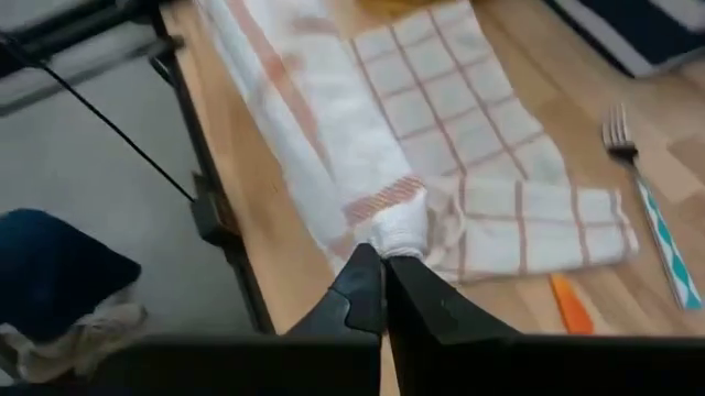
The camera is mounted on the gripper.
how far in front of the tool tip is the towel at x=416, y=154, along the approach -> 12.1 in in the pointing direction.
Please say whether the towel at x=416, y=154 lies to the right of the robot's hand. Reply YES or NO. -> YES
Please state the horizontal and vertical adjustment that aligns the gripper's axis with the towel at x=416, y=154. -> Move 2.6 in to the right and 1.7 in down.
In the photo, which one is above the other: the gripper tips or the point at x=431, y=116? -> The point at x=431, y=116 appears above the gripper tips in the photo.
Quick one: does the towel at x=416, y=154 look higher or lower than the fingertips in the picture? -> The towel at x=416, y=154 is higher in the picture.
